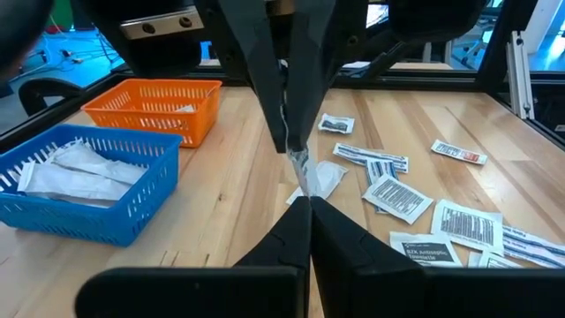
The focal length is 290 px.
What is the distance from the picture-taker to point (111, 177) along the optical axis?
11.26 inches

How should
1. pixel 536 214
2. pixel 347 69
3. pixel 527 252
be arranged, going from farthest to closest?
pixel 347 69 > pixel 536 214 > pixel 527 252

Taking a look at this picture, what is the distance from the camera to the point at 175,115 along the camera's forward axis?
351 mm

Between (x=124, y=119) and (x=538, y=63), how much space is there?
12.897ft

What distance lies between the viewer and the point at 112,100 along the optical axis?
41.3 cm

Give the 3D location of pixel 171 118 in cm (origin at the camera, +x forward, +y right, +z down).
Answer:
(35.5, -14.0, -5.3)

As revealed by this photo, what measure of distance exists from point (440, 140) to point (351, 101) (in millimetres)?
174

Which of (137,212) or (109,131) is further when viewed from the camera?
(109,131)

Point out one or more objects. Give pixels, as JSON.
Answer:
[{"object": "packet", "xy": [304, 173]}]

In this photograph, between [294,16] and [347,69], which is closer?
[294,16]

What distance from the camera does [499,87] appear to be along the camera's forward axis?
531 mm

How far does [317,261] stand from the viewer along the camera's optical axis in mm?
88

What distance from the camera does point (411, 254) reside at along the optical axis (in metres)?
0.241

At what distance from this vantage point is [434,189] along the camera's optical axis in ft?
1.027

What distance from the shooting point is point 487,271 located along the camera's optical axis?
35 millimetres

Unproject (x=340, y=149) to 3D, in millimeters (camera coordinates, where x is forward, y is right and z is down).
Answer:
(374, 73, -16)

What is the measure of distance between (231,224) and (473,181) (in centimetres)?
27.4

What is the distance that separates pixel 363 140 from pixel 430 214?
0.148 m
